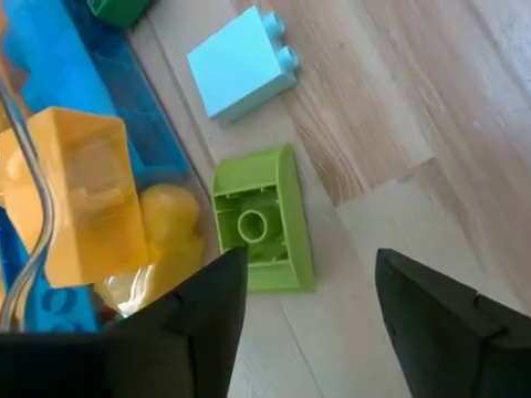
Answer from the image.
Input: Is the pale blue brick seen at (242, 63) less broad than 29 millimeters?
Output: no
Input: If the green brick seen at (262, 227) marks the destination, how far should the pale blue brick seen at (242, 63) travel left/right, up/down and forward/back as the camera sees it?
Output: 9 millimeters right, then 68 millimeters down, then 4 millimeters back
